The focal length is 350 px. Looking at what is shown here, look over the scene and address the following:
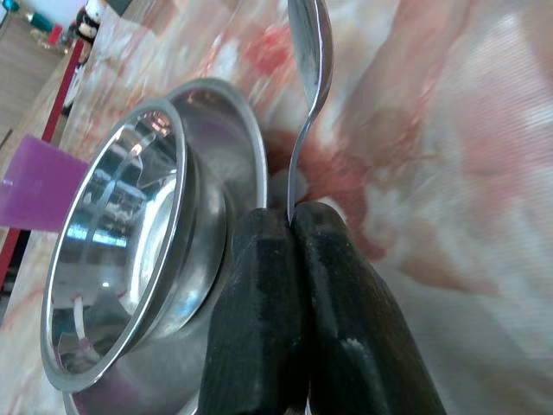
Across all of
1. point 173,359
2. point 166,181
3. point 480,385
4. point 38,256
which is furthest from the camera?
point 38,256

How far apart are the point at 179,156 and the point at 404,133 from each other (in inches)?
3.46

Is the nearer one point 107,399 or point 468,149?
point 468,149

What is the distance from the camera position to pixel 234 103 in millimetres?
176

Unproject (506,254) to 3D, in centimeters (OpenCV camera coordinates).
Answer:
(6.4, 1.4, 9.7)

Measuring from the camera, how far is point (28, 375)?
321 millimetres

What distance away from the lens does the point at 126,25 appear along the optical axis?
1.842 feet

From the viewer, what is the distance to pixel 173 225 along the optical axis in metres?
0.13

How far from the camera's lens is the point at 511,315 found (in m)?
0.09

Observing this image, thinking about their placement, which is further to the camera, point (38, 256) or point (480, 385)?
point (38, 256)

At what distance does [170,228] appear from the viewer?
0.13 m

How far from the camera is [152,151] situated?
0.20 metres

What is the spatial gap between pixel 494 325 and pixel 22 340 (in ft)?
1.45

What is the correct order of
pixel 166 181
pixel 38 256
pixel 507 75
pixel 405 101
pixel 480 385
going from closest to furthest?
pixel 480 385, pixel 507 75, pixel 405 101, pixel 166 181, pixel 38 256

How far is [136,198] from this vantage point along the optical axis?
21.9 centimetres

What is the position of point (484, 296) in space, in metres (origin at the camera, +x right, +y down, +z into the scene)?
(0.058, 0.025, 0.098)

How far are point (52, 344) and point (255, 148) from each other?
14.0 cm

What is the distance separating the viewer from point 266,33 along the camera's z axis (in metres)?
0.22

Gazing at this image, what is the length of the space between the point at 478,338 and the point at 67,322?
0.628ft

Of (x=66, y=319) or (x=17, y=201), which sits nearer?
(x=66, y=319)

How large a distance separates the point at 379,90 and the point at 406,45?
0.02m

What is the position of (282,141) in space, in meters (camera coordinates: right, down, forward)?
(0.003, -0.032, 0.173)

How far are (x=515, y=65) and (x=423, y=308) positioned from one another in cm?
8.3
